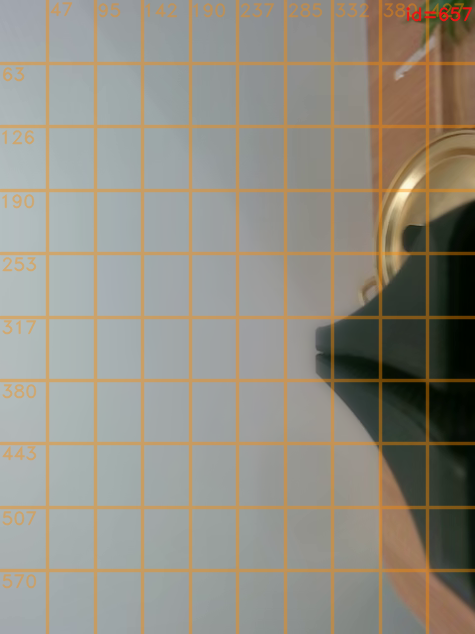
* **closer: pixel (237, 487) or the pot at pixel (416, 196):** The pot at pixel (416, 196).
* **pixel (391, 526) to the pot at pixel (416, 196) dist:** 425 millimetres.
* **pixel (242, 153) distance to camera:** 489 millimetres.
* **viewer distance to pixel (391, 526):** 508 millimetres.
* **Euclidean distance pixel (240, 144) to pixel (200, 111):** 63 millimetres.
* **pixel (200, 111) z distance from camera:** 475 millimetres.
